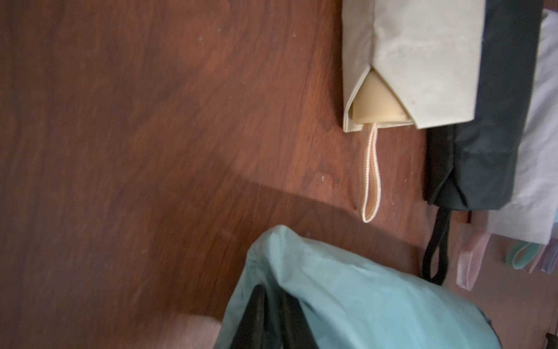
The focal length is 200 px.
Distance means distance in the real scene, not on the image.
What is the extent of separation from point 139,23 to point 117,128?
0.127 feet

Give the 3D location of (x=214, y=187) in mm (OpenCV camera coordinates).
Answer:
(-29, 3, 93)

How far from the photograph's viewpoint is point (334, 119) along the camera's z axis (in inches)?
4.57

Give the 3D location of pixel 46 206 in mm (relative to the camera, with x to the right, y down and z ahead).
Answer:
(-83, 9, 71)

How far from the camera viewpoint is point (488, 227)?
6.88 inches

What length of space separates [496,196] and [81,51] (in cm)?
23.8

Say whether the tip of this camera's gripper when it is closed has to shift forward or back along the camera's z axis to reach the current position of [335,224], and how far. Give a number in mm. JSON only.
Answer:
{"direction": "forward", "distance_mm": 31}

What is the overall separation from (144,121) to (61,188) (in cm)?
3.7

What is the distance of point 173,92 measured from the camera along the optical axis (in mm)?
82

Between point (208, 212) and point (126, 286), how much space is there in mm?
44

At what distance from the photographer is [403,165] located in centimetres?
14.6

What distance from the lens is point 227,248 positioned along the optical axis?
100 millimetres

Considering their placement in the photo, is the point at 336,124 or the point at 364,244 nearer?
the point at 336,124

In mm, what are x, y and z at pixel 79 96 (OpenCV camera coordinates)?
(-71, -28, 71)

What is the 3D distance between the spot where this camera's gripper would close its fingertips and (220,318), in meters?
0.035

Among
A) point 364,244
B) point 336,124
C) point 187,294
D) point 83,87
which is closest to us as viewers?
point 83,87

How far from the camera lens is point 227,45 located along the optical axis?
0.290 feet

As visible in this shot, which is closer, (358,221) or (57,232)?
(57,232)

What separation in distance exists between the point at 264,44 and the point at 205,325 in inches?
5.29

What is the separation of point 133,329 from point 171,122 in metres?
0.087

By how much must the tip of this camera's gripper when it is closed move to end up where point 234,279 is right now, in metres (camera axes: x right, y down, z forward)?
(-0.021, -0.001, 0.008)

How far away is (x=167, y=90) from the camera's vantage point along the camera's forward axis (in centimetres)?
8.1

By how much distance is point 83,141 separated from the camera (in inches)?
2.86

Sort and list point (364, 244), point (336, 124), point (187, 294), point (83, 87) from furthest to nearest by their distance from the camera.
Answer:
point (364, 244), point (336, 124), point (187, 294), point (83, 87)

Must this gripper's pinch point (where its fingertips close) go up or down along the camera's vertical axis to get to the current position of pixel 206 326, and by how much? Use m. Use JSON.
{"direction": "down", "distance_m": 0.020}

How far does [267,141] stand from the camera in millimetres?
101

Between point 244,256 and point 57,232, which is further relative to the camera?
point 244,256
